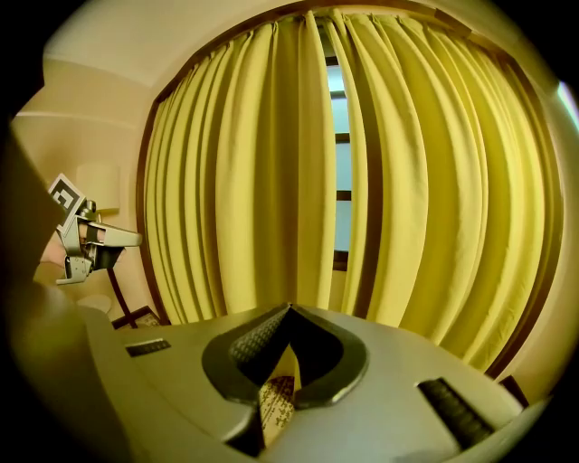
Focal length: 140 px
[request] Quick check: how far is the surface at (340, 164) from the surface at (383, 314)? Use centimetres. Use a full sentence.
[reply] The straight-line distance between the surface at (340, 164) and the surface at (383, 314) is 58.3cm.
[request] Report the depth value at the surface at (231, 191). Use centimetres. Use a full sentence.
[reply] The depth of the surface at (231, 191) is 42.9cm.
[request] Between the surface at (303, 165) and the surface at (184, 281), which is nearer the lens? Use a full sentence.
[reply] Weighing the surface at (184, 281) against the surface at (303, 165) for camera distance, the nearer is the surface at (303, 165).
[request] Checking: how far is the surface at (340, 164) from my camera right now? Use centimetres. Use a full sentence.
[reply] By my estimate, the surface at (340, 164) is 52.4cm from the camera.
